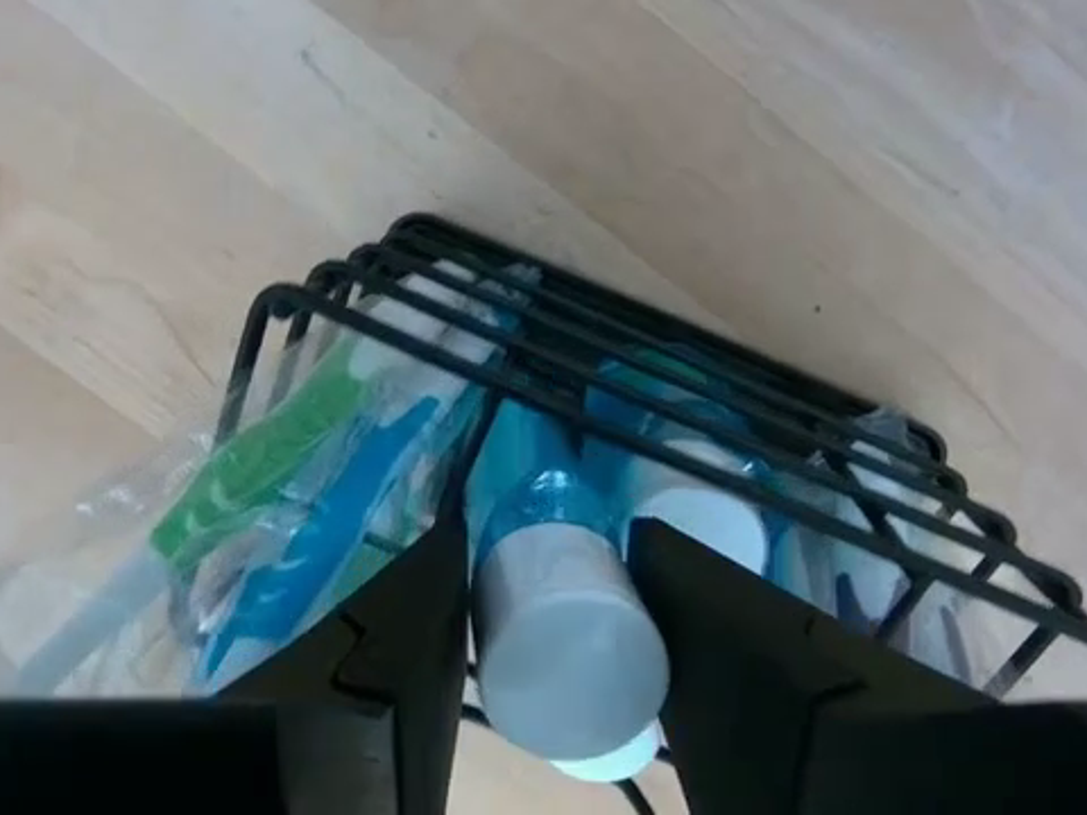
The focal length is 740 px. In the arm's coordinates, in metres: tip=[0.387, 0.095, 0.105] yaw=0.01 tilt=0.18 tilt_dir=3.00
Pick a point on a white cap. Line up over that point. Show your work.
White cap: at (571, 646)
Going straight down, the gripper lands at: (544, 542)
Error right in the picture ~ 0.006 m
Error up in the picture ~ 0.003 m
Picture right, in the arm's axes = (cos(yaw), sin(yaw)) = (cos(0.01), sin(0.01)) = (1.000, 0.010)
Picture up, in the arm's axes = (-sin(yaw), cos(yaw)) = (-0.010, 1.000)
Move = error right * picture right + error up * picture up = 0.006 * (1.000, 0.010) + 0.003 * (-0.010, 1.000) = (0.006, 0.003) m
Target = tip + move = (0.387, 0.095) + (0.006, 0.003) = (0.393, 0.098) m
Distance to move = sqrt(0.006**2 + 0.003**2) = 0.007 m
Lined up to begin with (within 0.02 m)? 0.007 < 0.02, so yes
